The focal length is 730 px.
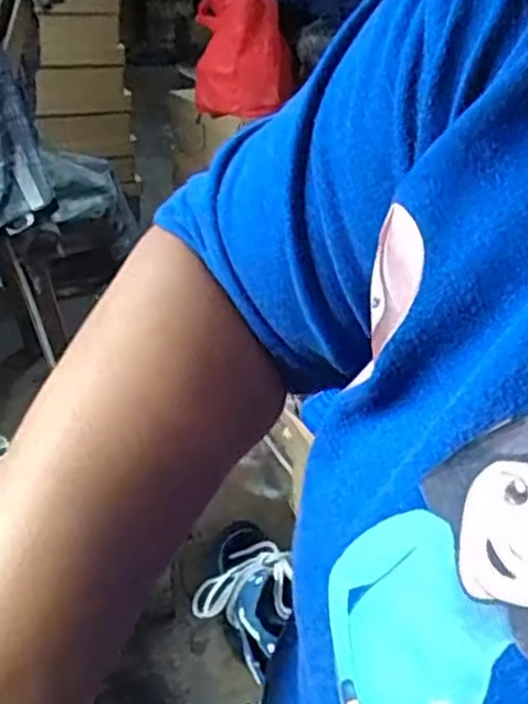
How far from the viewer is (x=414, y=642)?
0.525ft

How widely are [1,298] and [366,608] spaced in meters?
1.556

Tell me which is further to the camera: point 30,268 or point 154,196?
point 154,196

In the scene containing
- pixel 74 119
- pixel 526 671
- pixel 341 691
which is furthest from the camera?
pixel 74 119

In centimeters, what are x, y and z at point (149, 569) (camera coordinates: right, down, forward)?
(-3.9, 7.3, 25.4)

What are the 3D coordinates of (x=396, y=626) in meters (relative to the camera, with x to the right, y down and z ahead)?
(0.029, 0.059, 0.164)

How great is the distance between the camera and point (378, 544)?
17.2cm

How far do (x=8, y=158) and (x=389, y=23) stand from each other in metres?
0.827

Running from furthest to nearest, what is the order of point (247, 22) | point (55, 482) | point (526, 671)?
point (247, 22), point (55, 482), point (526, 671)

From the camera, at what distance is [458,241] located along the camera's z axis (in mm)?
183

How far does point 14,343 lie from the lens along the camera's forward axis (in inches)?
58.73

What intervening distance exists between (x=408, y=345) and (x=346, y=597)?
63 mm

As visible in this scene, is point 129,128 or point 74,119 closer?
point 74,119

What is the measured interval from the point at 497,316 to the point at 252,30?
37.17 inches

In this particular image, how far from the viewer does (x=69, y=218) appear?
1.625m

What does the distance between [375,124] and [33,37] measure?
33.59 inches

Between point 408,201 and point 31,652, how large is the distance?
158mm

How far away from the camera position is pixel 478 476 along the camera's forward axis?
0.159 meters

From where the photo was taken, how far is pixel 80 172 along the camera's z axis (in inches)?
65.83

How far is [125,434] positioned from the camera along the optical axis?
252mm

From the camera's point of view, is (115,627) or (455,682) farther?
(115,627)

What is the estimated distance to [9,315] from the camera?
1.555 metres

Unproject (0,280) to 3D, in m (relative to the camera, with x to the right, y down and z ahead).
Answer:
(-0.582, -0.160, 1.614)
